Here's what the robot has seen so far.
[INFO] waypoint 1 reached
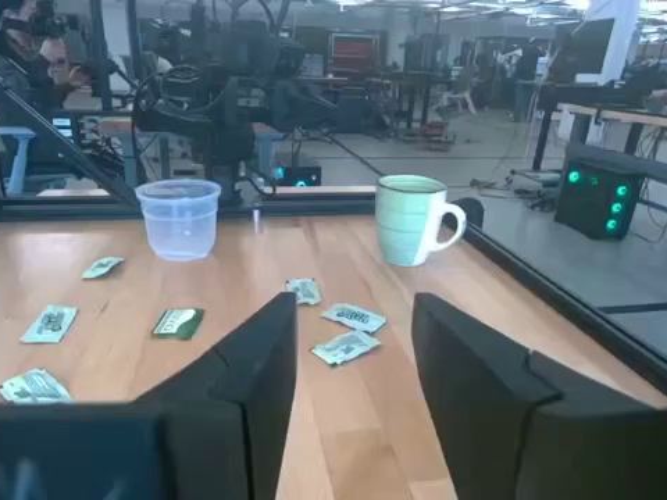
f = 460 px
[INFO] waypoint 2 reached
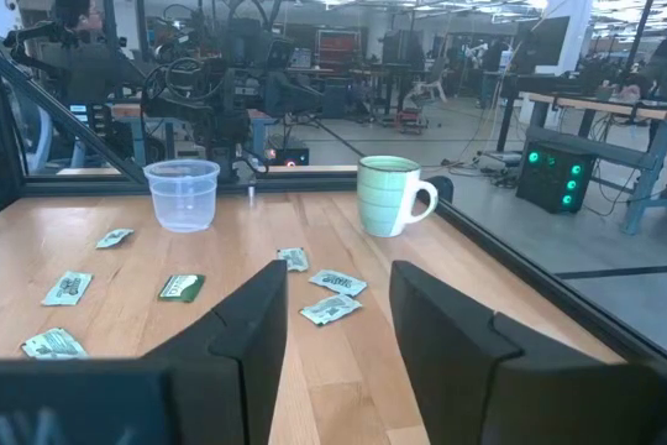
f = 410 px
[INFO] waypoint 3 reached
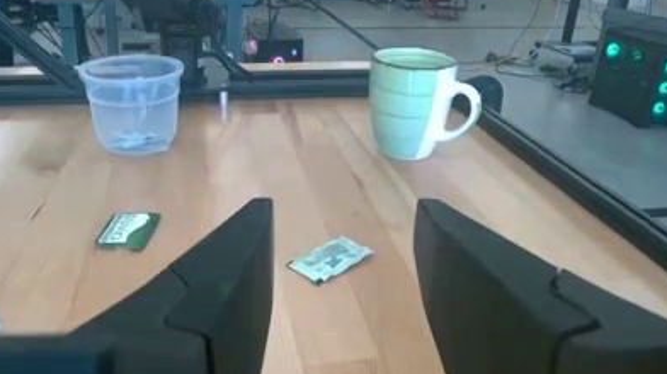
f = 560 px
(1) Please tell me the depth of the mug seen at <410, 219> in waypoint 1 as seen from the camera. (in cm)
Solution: 55.7 cm or so.
